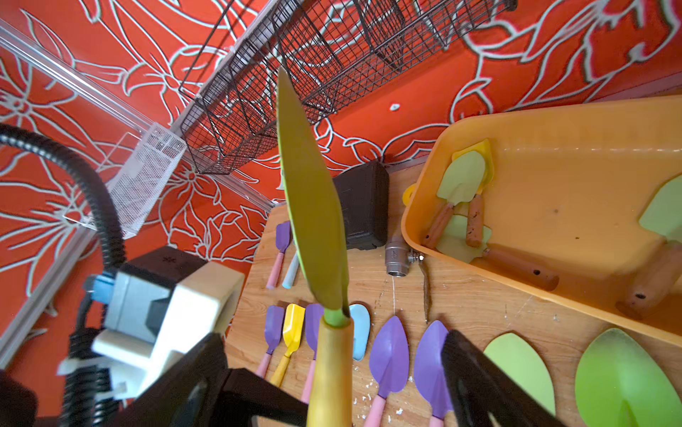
- Does dragging the brown handle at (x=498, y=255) rightward take it away from the middle of the image?
- Yes
- Suppose the robot is aiming for the brown handle but is positioned above the shovel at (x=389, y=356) by mistake. To fix this, should it move left or right?
- Right
- In OpenGL-style texture coordinates with v = 0 at the bottom of the image, which has the smaller v, the brown handle or the shovel?
- The shovel
